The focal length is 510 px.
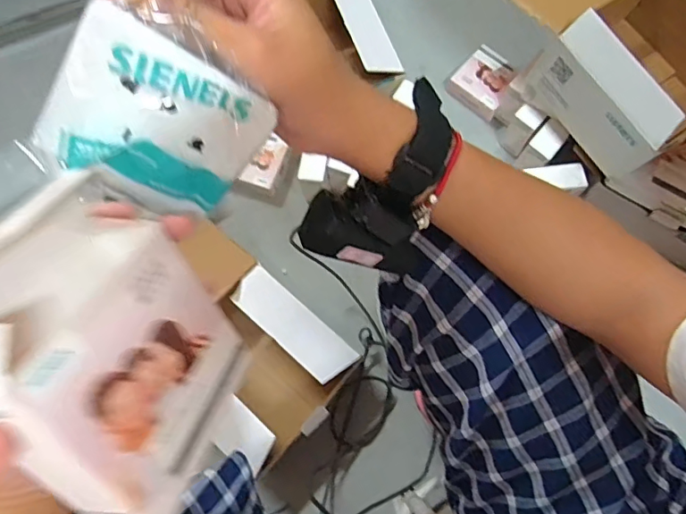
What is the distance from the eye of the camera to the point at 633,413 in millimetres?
384

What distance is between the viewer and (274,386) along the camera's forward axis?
2.512 feet

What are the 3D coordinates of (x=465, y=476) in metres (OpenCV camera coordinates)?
(0.107, 0.190, 0.447)

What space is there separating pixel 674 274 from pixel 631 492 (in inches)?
7.49

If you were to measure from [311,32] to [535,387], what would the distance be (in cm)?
27.6

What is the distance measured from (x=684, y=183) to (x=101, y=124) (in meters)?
0.77

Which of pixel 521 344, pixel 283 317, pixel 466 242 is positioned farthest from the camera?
pixel 283 317

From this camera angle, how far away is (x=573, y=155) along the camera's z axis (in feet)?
2.42

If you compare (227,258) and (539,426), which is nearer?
(539,426)

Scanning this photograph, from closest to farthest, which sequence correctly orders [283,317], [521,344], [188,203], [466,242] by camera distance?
1. [188,203]
2. [466,242]
3. [521,344]
4. [283,317]

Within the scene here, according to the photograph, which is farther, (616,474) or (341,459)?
(341,459)

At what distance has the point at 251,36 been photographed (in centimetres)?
22.1

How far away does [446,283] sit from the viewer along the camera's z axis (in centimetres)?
35.2

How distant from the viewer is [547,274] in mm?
306

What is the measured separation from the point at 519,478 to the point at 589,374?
4.43 inches

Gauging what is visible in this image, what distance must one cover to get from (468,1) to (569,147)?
1.192 feet

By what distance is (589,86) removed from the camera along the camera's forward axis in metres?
0.64

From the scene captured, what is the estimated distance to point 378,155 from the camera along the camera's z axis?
269mm

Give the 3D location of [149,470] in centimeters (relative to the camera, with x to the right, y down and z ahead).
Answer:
(-7.9, 8.7, 21.6)

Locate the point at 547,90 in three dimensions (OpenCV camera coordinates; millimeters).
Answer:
(293, -237, 710)

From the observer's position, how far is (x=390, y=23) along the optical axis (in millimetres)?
948

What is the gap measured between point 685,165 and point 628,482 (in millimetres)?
530

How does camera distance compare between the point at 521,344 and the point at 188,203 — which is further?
the point at 521,344
